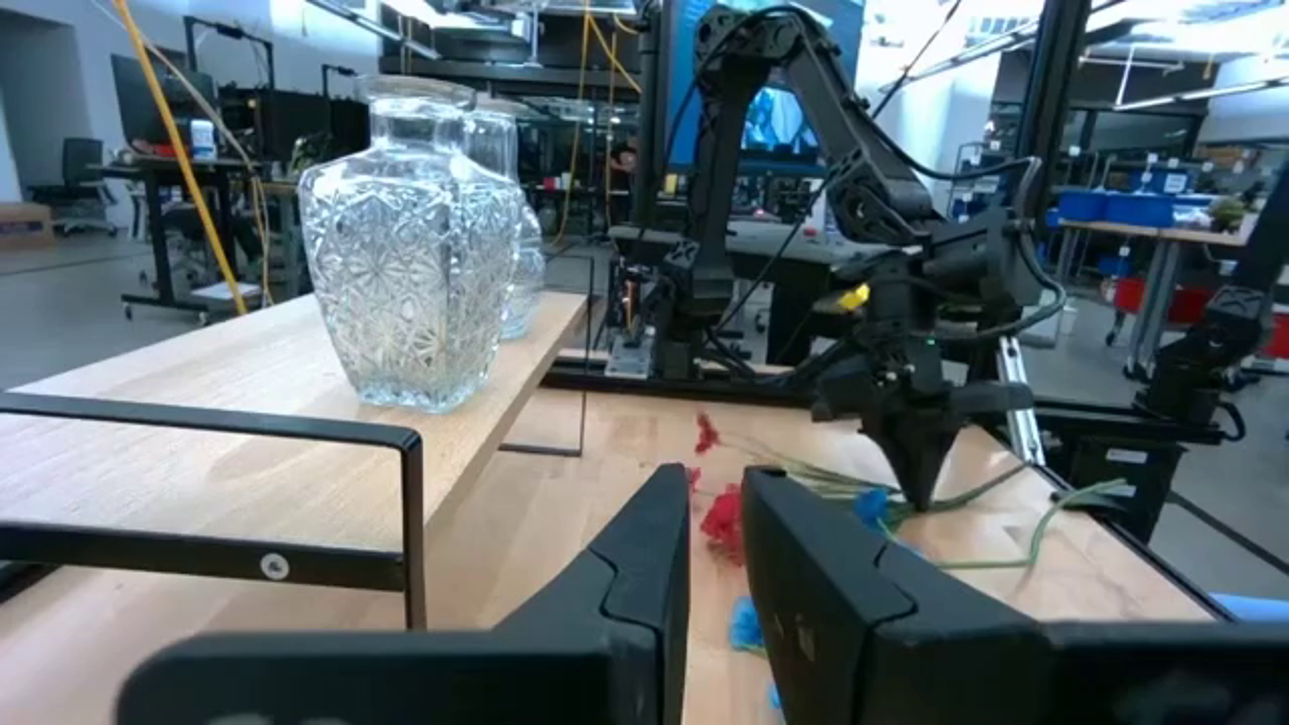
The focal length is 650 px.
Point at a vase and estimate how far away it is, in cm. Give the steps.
Position in the image: (409, 212)
Edge pixels: (381, 404), (427, 81)
Span in pixels = sqrt((427 - 381)**2 + (404 - 81)**2) = 326 px
Real span ~ 13.3 cm
Depth = focal length * real span / span in pixels = 650 * 13.3 / 326 = 26.5 cm
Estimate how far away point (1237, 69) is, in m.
3.845
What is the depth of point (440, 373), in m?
0.274
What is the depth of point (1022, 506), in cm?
57.5
